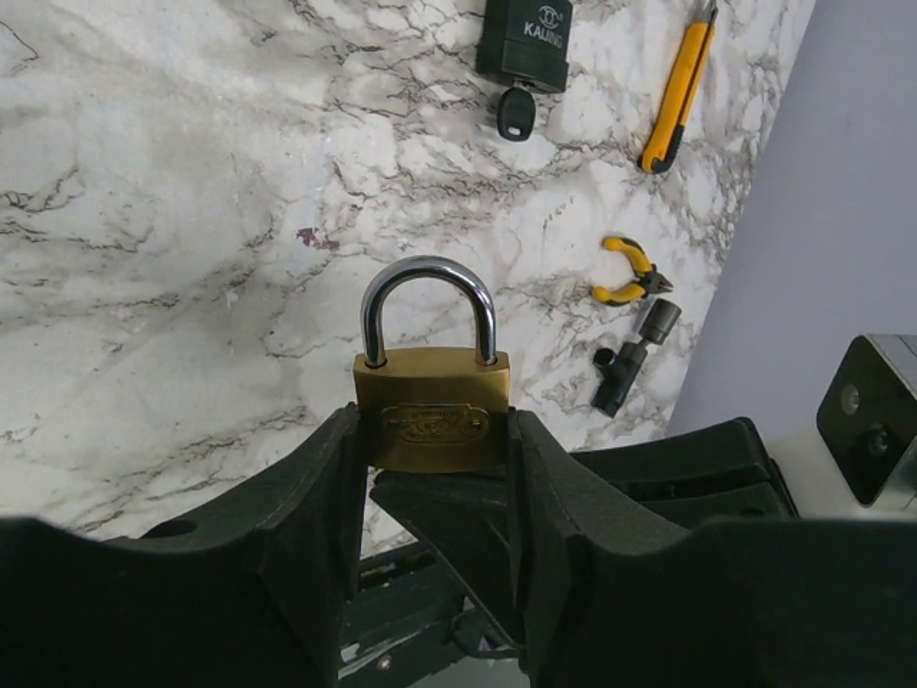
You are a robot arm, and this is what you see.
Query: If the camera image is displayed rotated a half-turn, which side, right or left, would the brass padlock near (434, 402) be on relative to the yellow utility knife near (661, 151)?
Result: right
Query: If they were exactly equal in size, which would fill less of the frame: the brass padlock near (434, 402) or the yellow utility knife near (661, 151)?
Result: the yellow utility knife
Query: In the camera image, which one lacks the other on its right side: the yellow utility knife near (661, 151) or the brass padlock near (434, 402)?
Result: the yellow utility knife
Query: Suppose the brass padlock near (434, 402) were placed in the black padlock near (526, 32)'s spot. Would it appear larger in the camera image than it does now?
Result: no
